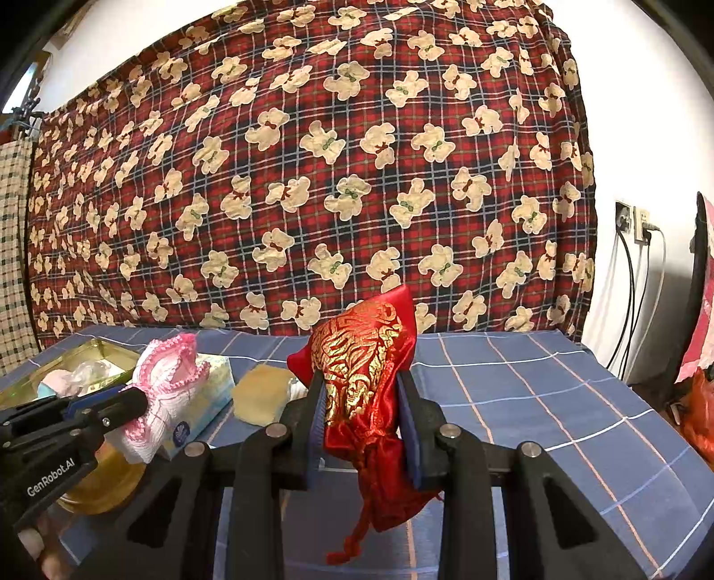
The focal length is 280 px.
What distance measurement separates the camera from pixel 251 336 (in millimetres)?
463

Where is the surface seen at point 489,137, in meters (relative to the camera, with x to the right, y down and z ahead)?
(0.219, -0.288, 0.364)

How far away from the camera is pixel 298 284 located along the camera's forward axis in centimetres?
46.1

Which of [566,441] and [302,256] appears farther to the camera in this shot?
[302,256]

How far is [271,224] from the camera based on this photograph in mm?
418

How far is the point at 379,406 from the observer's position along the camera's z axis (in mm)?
98

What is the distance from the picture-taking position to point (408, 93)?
0.353 meters

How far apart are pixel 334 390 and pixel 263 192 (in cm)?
39.7

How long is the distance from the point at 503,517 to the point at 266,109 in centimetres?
58.1

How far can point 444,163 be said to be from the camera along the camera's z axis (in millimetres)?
392

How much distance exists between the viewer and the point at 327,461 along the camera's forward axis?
206mm

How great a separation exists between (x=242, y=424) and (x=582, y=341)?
635 millimetres

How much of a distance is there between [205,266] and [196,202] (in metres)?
0.119

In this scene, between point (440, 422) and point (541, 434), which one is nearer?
point (440, 422)

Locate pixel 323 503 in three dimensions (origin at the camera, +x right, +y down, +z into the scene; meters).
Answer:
(-0.027, 0.144, 0.164)

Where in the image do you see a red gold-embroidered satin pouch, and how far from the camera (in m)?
(364,384), 0.102 m

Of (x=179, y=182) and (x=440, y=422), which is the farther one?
(x=179, y=182)

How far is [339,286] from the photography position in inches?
18.17
